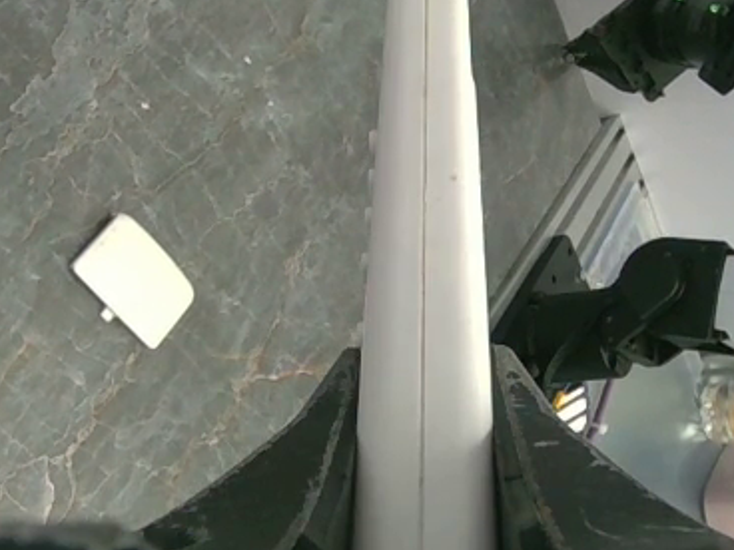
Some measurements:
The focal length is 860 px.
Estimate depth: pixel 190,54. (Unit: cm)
40.2 centimetres
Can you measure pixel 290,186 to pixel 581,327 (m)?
0.231 metres
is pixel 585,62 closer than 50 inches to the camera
yep
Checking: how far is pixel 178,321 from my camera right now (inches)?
14.8 inches
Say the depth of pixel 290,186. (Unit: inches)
17.5 inches
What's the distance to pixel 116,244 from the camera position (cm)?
35.4 centimetres
